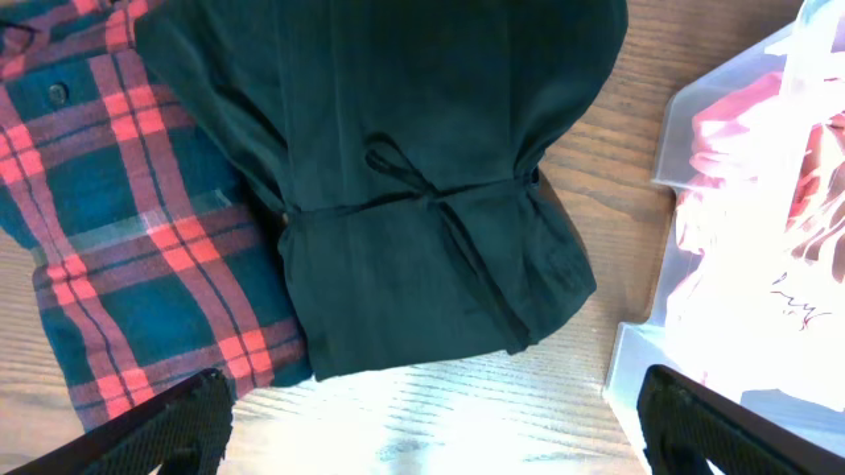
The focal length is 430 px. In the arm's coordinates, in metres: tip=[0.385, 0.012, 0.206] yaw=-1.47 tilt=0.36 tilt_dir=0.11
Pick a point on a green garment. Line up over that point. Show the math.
Green garment: pixel (386, 107)
Going straight down, the gripper lands at: (425, 267)
Offset right in the picture: about -0.023 m
Offset up in the picture: about 0.094 m
Picture right, in the arm's axes = (cos(yaw), sin(yaw)) = (cos(-1.47), sin(-1.47)) = (0.101, -0.995)
Picture up, in the arm's axes = (-sin(yaw), cos(yaw)) = (0.995, 0.101)
Move = offset right * picture right + offset up * picture up = -0.023 * (0.101, -0.995) + 0.094 * (0.995, 0.101) = (0.091, 0.032) m
Target = tip + move = (0.385, 0.012) + (0.091, 0.032) = (0.476, 0.044) m
Length of the move = sqrt(0.091^2 + 0.032^2) = 0.096 m
Already lined up (within 0.02 m)? 0.096 >= 0.02, so no
